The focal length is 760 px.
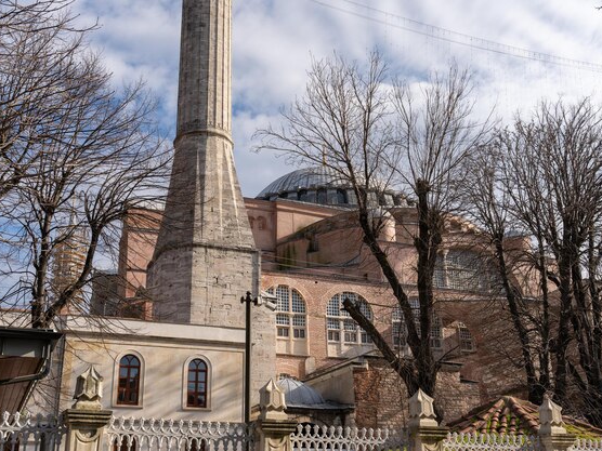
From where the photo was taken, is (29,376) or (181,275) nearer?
(29,376)

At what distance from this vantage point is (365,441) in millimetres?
8411

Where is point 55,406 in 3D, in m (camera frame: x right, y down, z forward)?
(-5.37, 3.96, 16.46)

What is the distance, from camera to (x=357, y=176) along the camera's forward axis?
14699 millimetres

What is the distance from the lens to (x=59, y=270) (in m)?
13.8

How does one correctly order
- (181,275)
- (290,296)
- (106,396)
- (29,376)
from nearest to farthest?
(29,376), (106,396), (181,275), (290,296)

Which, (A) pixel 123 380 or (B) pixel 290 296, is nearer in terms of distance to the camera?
(A) pixel 123 380

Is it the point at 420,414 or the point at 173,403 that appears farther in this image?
the point at 173,403

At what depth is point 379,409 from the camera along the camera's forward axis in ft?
75.8

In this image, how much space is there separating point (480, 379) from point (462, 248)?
14.6 m

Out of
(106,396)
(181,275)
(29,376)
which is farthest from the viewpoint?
(181,275)

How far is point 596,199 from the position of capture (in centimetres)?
1618

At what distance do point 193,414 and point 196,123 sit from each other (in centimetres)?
959

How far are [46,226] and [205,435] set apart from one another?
240 inches

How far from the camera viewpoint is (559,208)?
16591 millimetres

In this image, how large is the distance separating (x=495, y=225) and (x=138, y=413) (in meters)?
9.49

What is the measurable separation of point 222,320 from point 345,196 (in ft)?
76.4

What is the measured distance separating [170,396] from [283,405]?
10974mm

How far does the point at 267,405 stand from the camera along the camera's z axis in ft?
26.5

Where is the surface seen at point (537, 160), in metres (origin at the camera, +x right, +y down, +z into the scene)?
(5.28, -1.45, 16.96)

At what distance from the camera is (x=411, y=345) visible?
42.8 feet

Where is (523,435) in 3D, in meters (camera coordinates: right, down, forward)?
(2.95, 2.79, 10.09)

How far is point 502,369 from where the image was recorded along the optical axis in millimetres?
22864
